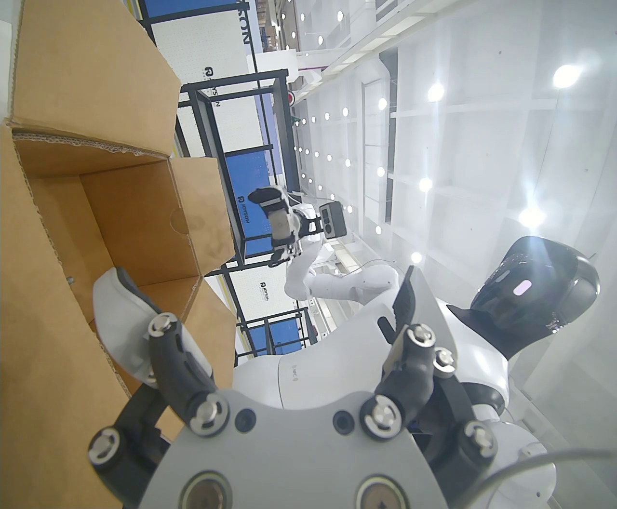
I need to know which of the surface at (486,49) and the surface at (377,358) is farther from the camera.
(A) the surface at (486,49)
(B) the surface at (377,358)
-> (A)
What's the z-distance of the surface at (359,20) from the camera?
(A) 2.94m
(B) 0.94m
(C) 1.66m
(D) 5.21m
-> (D)
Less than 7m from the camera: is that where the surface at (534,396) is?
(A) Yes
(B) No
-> (A)
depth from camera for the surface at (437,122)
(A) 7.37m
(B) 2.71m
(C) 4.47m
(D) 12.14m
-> (C)
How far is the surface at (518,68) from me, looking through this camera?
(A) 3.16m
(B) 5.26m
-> (A)
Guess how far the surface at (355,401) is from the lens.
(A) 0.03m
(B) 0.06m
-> (B)
